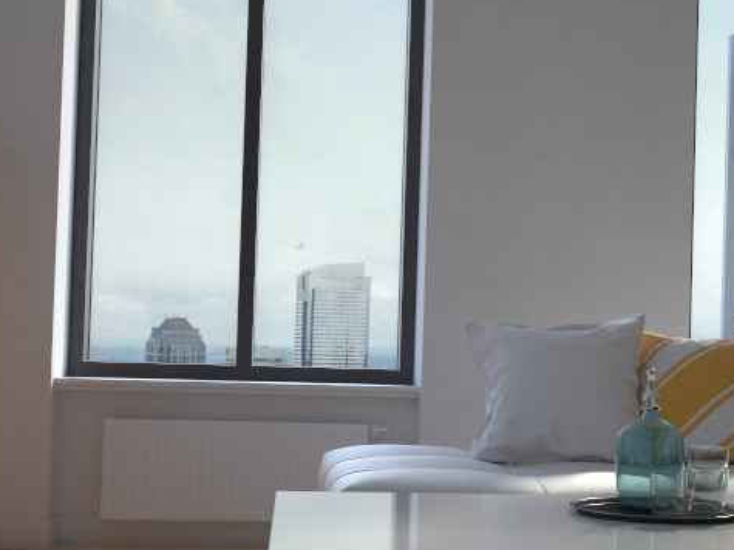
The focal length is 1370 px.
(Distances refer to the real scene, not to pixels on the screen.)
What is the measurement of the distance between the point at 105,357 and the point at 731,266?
8.30ft

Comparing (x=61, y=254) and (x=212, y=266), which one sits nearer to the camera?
(x=61, y=254)

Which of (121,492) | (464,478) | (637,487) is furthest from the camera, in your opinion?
(121,492)

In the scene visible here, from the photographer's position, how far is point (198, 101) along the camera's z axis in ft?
17.9

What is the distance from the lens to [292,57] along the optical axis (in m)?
5.49

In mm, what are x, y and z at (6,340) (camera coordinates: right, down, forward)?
(-1248, 231, 4913)

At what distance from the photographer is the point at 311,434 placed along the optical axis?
4.99 meters

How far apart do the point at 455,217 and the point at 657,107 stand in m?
0.87

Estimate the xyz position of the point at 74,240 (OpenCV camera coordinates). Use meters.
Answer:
(-1.09, -0.13, 5.28)

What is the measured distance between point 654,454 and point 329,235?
10.1 feet

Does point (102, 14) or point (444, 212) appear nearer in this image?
point (444, 212)

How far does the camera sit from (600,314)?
503 centimetres

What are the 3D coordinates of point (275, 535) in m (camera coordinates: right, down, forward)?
(-0.14, 0.39, 2.09)

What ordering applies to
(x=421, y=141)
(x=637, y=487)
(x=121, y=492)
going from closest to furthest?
(x=637, y=487) → (x=121, y=492) → (x=421, y=141)

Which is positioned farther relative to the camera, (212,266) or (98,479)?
(212,266)

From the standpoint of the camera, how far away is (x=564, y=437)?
3777 millimetres

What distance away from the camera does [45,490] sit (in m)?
4.89

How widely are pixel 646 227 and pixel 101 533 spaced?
7.49 ft

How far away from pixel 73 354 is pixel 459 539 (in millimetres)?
3423

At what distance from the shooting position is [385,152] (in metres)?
5.49

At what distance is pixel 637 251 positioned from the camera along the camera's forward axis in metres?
5.05

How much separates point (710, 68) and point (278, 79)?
5.78ft

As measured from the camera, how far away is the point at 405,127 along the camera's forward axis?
17.9ft
